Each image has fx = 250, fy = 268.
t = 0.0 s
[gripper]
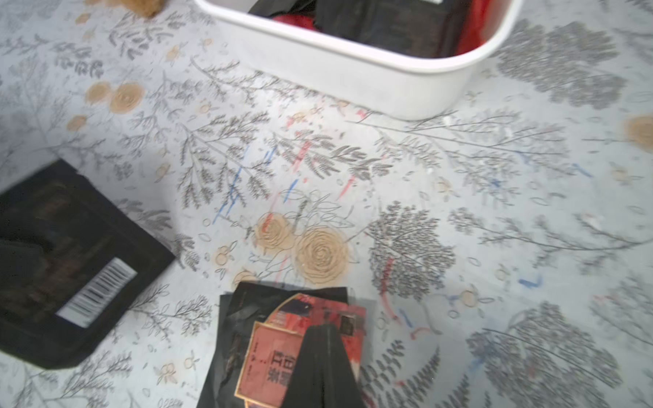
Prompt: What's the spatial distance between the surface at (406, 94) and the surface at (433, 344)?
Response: approx. 152mm

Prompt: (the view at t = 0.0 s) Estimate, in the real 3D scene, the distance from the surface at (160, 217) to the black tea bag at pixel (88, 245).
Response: approx. 61mm

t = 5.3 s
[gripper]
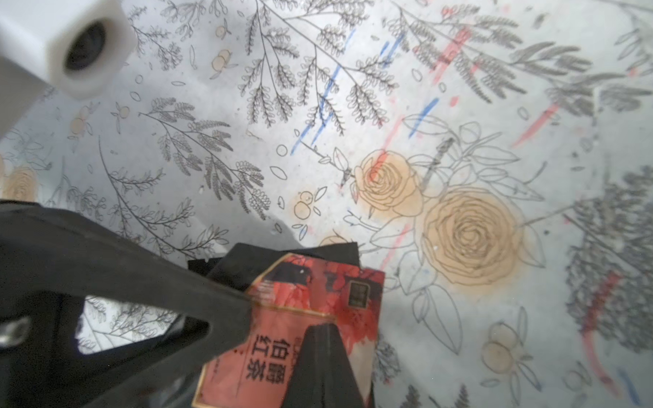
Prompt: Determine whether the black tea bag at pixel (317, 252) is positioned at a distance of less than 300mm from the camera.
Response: yes

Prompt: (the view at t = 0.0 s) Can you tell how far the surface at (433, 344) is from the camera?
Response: approx. 152mm

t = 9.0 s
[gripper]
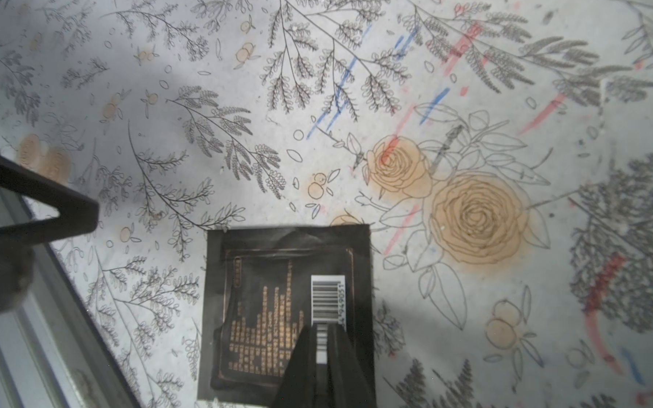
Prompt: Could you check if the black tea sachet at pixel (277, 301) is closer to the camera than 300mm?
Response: yes

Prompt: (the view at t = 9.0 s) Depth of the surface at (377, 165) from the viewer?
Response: approx. 124mm

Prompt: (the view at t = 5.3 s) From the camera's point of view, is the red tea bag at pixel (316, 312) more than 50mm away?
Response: yes

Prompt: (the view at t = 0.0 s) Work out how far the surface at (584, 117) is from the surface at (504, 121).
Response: approx. 56mm

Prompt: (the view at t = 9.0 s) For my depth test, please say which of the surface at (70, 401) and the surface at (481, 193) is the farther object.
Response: the surface at (70, 401)

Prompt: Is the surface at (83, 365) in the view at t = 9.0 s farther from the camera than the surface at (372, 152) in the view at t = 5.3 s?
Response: yes

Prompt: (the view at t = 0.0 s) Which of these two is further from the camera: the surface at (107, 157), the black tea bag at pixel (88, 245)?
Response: the surface at (107, 157)

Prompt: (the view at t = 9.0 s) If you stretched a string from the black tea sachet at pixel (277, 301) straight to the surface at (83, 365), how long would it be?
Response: approx. 136mm

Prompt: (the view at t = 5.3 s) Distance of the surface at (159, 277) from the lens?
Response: approx. 79mm

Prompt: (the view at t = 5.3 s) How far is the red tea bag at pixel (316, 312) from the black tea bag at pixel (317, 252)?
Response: approx. 25mm

